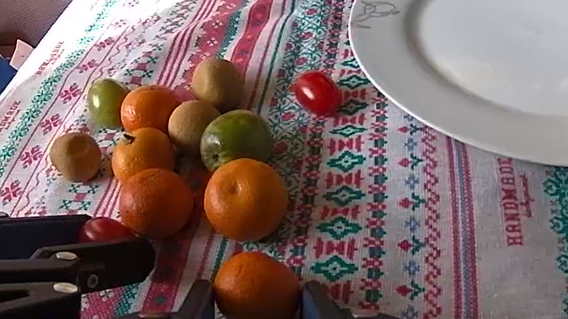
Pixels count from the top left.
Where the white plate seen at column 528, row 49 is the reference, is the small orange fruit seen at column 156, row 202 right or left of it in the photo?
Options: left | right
left
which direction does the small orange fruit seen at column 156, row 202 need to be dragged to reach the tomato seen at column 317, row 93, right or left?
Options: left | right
right
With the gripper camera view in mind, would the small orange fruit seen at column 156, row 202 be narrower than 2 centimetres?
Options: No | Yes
No
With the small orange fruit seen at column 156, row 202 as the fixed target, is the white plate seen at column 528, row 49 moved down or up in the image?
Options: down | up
down
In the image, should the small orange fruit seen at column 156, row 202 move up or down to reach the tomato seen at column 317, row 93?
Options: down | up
up
